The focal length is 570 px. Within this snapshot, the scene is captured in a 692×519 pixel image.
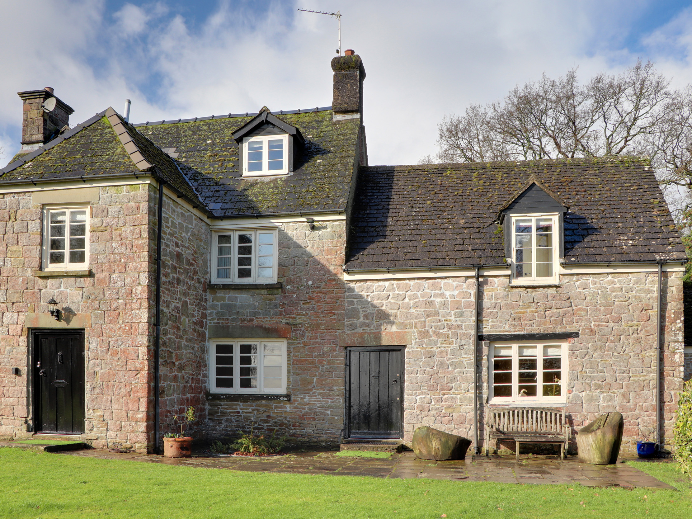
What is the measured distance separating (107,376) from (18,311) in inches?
96.2

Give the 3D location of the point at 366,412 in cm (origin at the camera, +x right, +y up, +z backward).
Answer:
(47, -347, -1295)

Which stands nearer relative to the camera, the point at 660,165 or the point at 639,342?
the point at 639,342

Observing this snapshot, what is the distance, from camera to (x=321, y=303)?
43.6ft

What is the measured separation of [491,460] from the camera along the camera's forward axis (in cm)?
1150

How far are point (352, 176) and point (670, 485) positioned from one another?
30.1ft

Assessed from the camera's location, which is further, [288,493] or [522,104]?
[522,104]

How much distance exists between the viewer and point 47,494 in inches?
287

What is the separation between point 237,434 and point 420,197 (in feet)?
24.4

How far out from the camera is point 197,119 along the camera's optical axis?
57.1 ft

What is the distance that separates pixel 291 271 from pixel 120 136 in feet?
15.9

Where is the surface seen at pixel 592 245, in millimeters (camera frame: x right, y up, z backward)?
(5455, 311, -12804)

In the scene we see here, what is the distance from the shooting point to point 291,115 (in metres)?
17.2

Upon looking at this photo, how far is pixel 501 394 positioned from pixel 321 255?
5.10m

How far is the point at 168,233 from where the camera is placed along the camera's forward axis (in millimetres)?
11951

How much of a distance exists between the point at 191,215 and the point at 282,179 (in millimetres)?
2765

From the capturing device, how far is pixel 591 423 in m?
11.5

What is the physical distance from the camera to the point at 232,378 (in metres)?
13.7

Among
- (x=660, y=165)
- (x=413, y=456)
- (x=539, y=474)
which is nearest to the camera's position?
(x=539, y=474)

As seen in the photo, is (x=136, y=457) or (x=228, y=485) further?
(x=136, y=457)

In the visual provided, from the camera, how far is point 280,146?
15089 mm

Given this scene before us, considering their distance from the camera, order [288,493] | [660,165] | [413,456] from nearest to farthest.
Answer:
[288,493]
[413,456]
[660,165]

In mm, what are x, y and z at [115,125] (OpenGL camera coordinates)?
(-5250, 3057, -12838)
